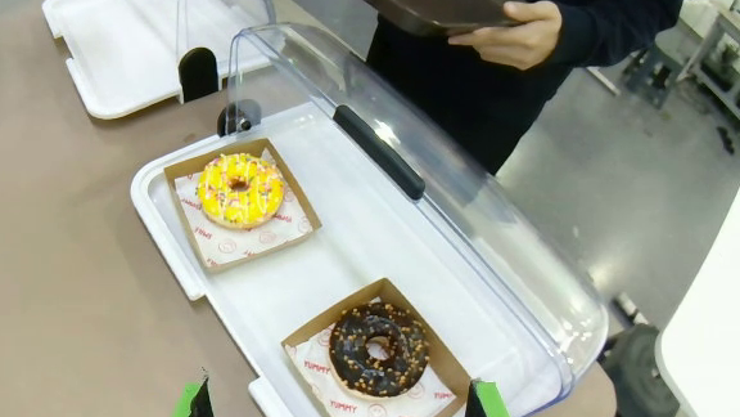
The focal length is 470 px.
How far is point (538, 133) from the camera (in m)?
2.197
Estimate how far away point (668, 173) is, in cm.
228.5
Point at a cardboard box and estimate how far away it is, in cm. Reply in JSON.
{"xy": [256, 147], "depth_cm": 53.3}
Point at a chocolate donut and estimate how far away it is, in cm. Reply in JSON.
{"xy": [382, 323], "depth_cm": 42.6}
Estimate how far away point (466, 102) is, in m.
0.674
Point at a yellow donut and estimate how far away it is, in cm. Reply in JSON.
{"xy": [242, 189], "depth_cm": 49.7}
